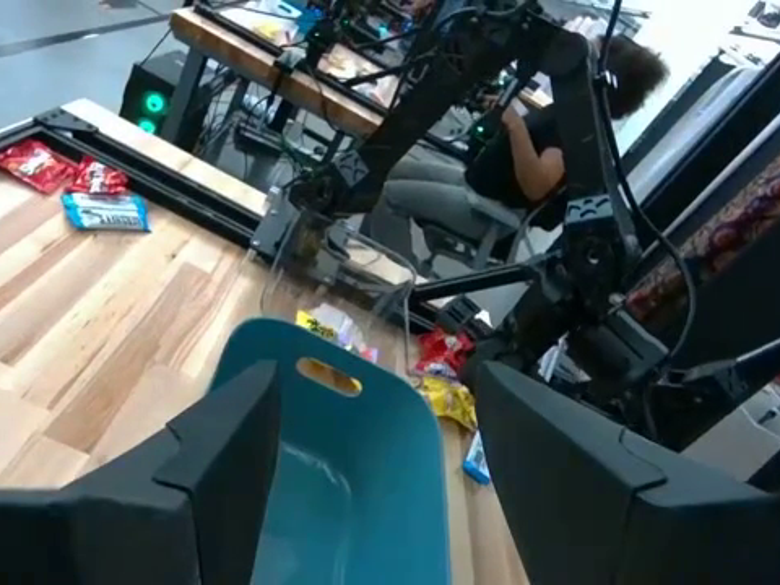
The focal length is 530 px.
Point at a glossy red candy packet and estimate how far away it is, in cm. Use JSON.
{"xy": [99, 179], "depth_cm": 66.3}
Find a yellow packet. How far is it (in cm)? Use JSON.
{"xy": [447, 395], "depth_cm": 65.2}
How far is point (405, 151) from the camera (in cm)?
62.6
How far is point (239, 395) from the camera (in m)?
0.086
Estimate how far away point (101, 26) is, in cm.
374.6
